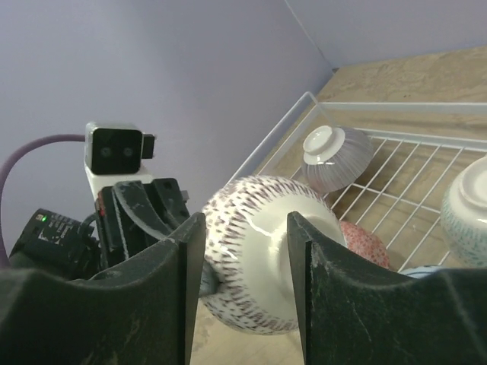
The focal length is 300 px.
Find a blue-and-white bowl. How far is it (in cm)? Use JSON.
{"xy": [464, 207], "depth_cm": 23.4}
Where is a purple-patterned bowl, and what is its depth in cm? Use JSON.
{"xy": [246, 252], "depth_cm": 16.8}
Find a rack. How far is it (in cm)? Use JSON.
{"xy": [393, 201], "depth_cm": 40.5}
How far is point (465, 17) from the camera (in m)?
0.46
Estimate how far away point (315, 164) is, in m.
0.42
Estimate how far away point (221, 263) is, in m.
0.17
